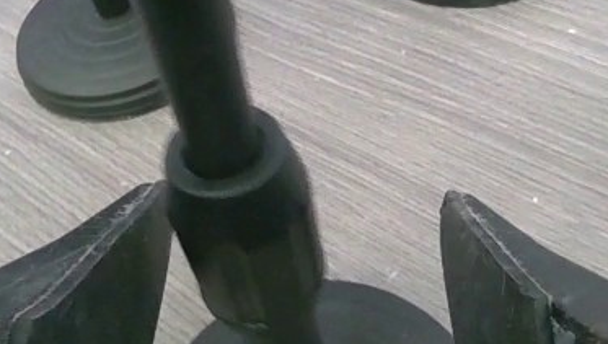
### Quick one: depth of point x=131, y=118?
13 in

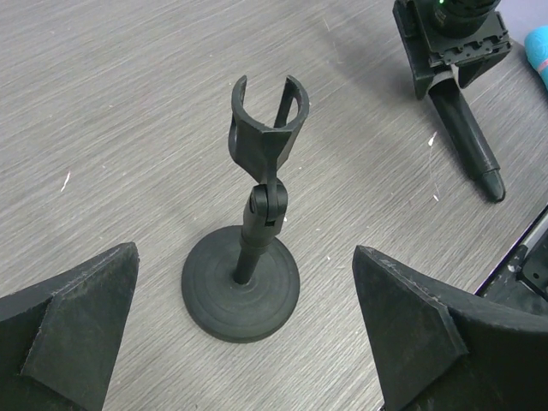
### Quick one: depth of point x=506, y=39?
16 in

